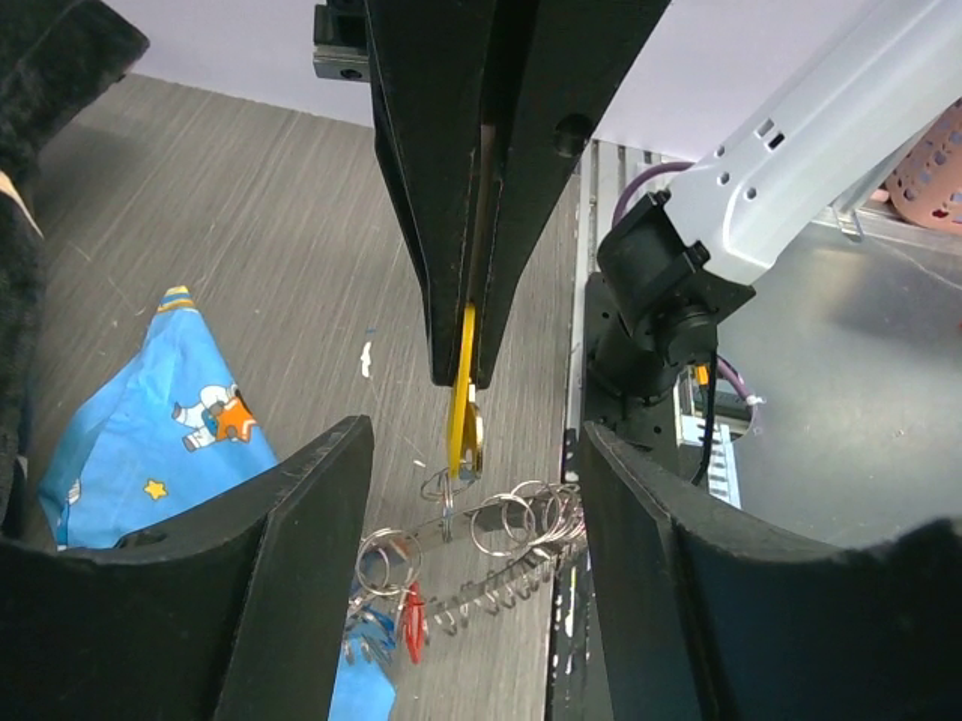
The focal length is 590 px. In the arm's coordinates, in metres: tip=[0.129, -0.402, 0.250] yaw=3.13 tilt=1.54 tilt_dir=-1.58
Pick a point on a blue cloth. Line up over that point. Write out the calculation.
Blue cloth: pixel (169, 436)
Spot straight below the gripper: (467, 449)
Offset right in the image ≈ -0.164 m
Offset up in the image ≈ 0.107 m
Image right, in the arm's axes = (cos(yaw), sin(yaw)) = (cos(3.13), sin(3.13)) = (-1.000, 0.012)
Image up, in the arm's axes = (-sin(yaw), cos(yaw)) = (-0.012, -1.000)
Move = offset right × image right + offset up × image up = -0.164 × (-1.000, 0.012) + 0.107 × (-0.012, -1.000) = (0.163, -0.109) m
New position = tip + move = (0.129, -0.402) + (0.163, -0.109) = (0.292, -0.511) m
Distance to move = √(0.163² + (-0.109)²) = 0.196 m
Lined up to begin with (within 0.02 m)? 0.196 ≥ 0.02, so no
